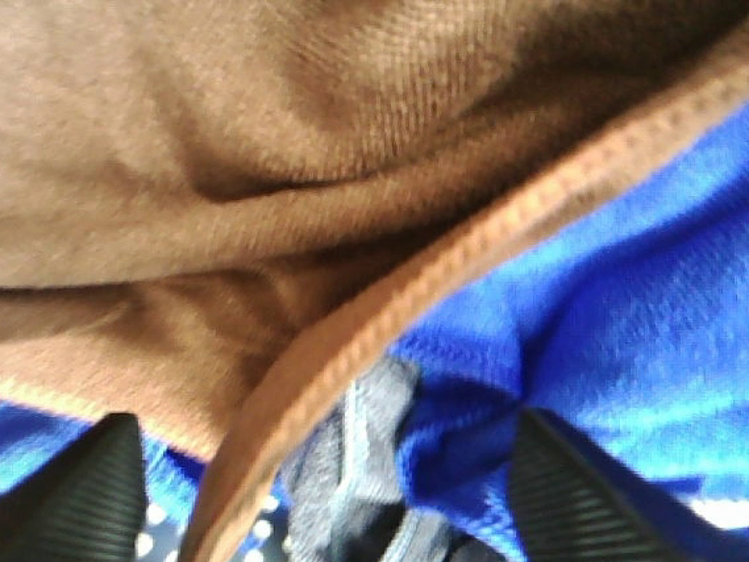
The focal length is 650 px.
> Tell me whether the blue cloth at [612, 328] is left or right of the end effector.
right
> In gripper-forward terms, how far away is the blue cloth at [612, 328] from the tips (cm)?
1.8
